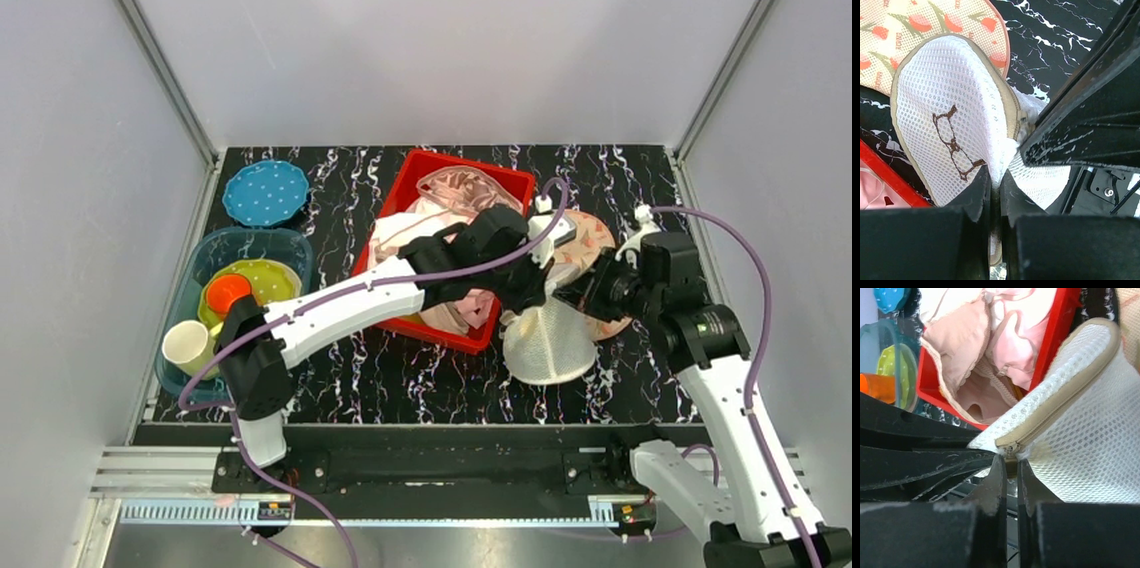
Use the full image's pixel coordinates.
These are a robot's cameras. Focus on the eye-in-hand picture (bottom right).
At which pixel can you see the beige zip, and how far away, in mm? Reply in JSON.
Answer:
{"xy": [1059, 398], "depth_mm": 127}

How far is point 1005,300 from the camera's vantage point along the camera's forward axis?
0.332 meters

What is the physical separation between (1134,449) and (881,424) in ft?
0.552

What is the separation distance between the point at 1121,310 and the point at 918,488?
1.015ft

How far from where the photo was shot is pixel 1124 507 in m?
0.032

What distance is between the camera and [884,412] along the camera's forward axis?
0.413 feet

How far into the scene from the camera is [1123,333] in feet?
0.922

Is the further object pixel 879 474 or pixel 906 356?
pixel 906 356

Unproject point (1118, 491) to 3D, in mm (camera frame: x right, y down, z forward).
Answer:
(90, 48, 165)

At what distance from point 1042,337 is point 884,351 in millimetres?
535

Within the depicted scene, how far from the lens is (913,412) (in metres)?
0.642

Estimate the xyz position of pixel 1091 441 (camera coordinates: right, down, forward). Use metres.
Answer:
(0.061, 0.009, 0.149)

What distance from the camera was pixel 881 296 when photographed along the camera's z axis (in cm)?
70.1

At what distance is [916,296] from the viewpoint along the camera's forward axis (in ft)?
2.011

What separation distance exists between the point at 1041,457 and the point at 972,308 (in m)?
0.307

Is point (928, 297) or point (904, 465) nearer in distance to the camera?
point (904, 465)

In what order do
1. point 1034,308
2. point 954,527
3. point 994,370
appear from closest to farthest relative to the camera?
point 954,527 → point 1034,308 → point 994,370

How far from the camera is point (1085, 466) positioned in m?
0.152
